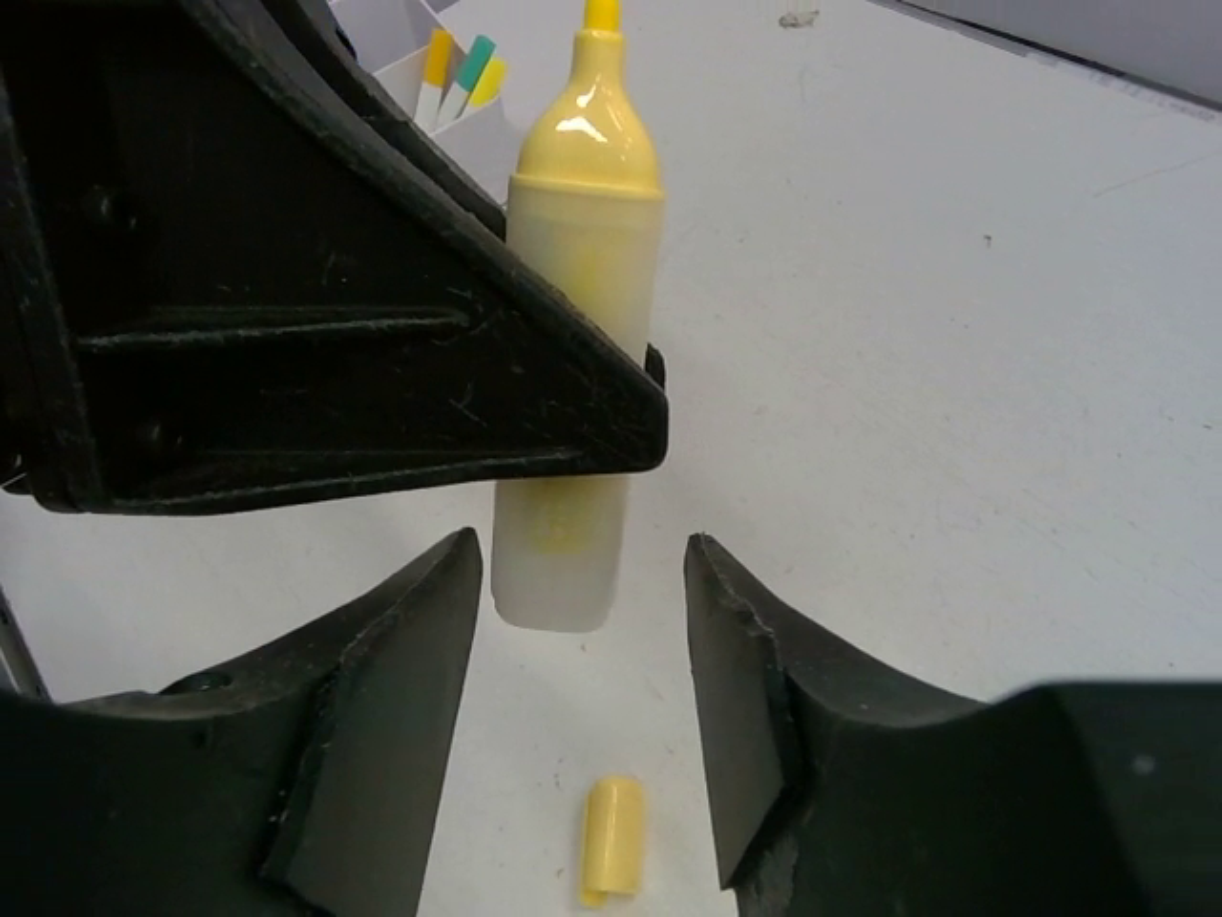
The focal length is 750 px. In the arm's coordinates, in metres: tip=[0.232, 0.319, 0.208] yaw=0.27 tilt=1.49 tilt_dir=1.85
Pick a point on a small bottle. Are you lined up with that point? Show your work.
Small bottle: pixel (587, 180)
Spot straight below the gripper: (579, 553)
Gap right in the image ≈ 0.011 m
Gap up in the image ≈ 0.022 m
Image right, in the arm's axes = (cos(yaw), sin(yaw)) = (cos(0.27), sin(0.27)) = (0.964, 0.267)
Image up, in the arm's axes = (-sin(yaw), cos(yaw)) = (-0.267, 0.964)
Move = gap right × image right + gap up × image up = 0.011 × (0.964, 0.267) + 0.022 × (-0.267, 0.964) = (0.005, 0.024) m
Goal = tip + move = (0.232, 0.319) + (0.005, 0.024) = (0.237, 0.343) m
Distance to move = √(0.005² + 0.024²) = 0.025 m
Lined up (within 0.02 m)? 0.025 ≥ 0.02, so no
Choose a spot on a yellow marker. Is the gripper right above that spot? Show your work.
Yellow marker: pixel (613, 845)
Spot straight below the gripper: (579, 553)
Gap right in the image ≈ -0.015 m, ignoring height (the point only appears right of the landing spot because of the viewpoint)
Gap up in the image ≈ -0.029 m
Image right, in the arm's axes = (cos(yaw), sin(yaw)) = (cos(0.27), sin(0.27)) = (0.964, 0.267)
Image up, in the arm's axes = (-sin(yaw), cos(yaw)) = (-0.267, 0.964)
Move = gap right × image right + gap up × image up = -0.015 × (0.964, 0.267) + (-0.029) × (-0.267, 0.964) = (-0.007, -0.032) m
Goal = tip + move = (0.232, 0.319) + (-0.007, -0.032) = (0.225, 0.287) m
Distance to move = √((-0.007)² + (-0.032)²) = 0.033 m
Lined up (within 0.02 m)? 0.033 ≥ 0.02, so no
